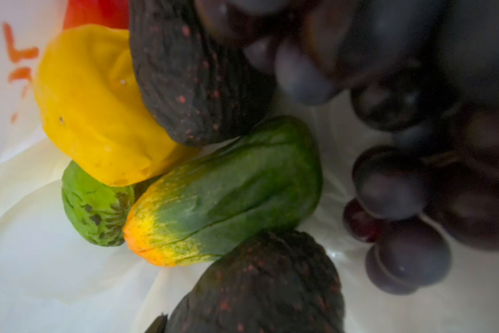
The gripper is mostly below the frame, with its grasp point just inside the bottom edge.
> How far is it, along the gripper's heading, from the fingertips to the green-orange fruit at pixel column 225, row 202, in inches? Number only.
0.7
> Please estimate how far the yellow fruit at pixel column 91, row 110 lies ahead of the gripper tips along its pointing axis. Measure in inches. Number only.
1.4
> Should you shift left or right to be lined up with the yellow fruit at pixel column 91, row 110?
left
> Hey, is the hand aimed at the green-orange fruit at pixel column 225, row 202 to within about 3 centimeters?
no
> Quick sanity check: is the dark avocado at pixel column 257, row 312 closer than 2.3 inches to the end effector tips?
yes
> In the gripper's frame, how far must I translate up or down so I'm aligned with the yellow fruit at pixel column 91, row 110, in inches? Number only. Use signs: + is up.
3.0
